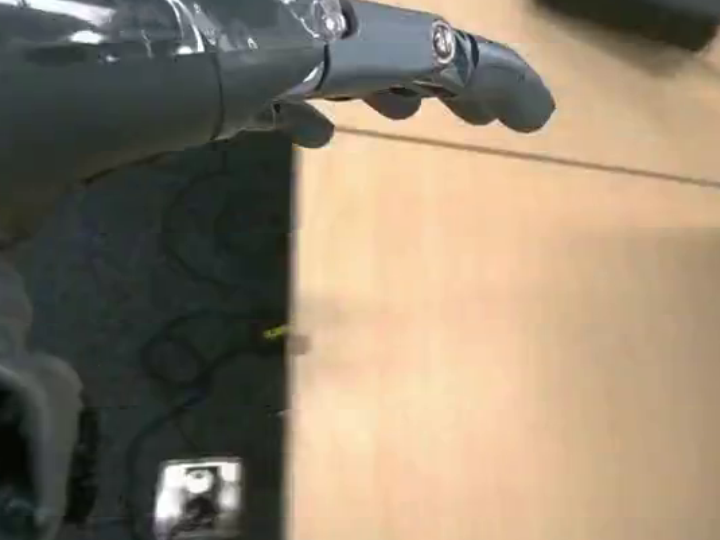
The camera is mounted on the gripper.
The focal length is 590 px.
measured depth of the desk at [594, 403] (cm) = 42.0
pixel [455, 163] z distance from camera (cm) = 51.0
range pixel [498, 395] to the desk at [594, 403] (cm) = 7.6
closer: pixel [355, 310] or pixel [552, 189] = pixel [355, 310]
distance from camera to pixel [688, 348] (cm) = 45.8
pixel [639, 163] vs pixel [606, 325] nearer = pixel [606, 325]
